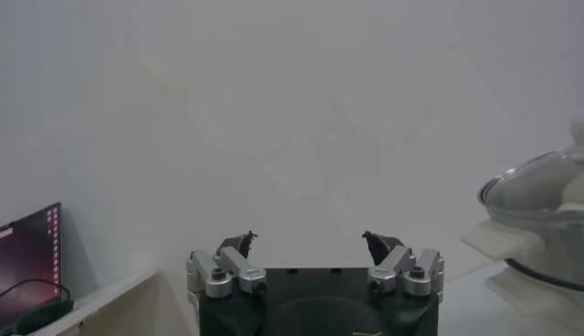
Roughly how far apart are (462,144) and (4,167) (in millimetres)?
1081

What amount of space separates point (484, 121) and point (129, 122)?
771 mm

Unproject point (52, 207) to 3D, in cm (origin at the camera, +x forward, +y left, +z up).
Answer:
(73.3, 59.5, -9.5)

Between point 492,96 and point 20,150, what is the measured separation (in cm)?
108.6

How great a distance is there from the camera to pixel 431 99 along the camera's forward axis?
60.2 centimetres

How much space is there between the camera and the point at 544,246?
26.9 cm

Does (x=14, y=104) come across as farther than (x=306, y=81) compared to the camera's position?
Yes

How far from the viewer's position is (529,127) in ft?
1.90

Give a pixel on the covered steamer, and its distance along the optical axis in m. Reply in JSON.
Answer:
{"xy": [538, 220], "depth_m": 0.266}

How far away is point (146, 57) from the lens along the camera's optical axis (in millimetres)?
676

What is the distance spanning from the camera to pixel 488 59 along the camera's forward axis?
0.58 meters

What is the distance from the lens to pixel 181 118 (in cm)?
68.0

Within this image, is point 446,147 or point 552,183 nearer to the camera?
point 552,183

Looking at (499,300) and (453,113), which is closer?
(499,300)

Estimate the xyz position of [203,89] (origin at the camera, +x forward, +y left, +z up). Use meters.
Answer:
(0.666, 0.201, 0.178)

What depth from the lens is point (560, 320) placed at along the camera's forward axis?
28.3 cm

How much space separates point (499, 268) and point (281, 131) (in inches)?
20.56

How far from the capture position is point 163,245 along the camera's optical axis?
28.31 inches
